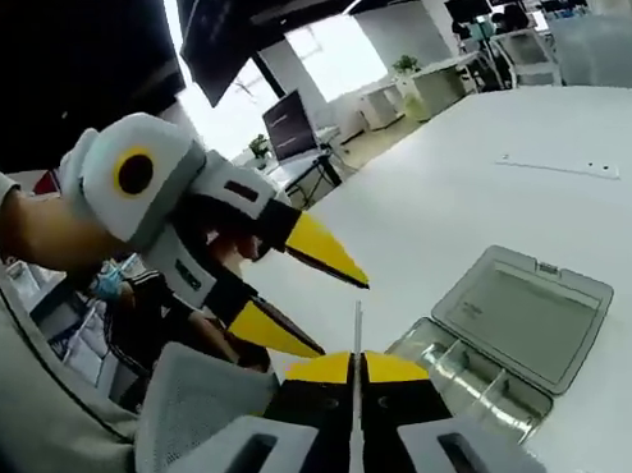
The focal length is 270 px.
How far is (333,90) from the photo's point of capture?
167.71 inches

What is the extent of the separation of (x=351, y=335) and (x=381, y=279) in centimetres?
10.5

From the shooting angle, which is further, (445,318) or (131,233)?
(445,318)

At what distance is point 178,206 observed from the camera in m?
0.162

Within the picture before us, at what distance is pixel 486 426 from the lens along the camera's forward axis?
0.157 metres

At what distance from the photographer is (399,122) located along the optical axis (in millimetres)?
4163

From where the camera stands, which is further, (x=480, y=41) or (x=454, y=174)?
(x=480, y=41)

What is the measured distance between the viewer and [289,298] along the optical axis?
51.1cm

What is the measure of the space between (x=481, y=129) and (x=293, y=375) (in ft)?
2.655

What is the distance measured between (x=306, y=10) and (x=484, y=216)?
4960mm

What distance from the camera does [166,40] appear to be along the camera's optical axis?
7.751 feet

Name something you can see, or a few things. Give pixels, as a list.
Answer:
- thin clear divider (356, 338)
- open clear box (495, 338)

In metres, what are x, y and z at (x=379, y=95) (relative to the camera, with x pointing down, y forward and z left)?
(-2.474, 4.151, -1.052)

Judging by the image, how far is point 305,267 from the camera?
0.576 m

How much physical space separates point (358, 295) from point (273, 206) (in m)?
0.292

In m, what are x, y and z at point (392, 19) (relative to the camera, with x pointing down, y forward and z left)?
(-4.335, 3.923, -1.367)

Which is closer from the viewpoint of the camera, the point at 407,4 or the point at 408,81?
the point at 408,81

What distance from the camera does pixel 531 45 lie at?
107.3 centimetres
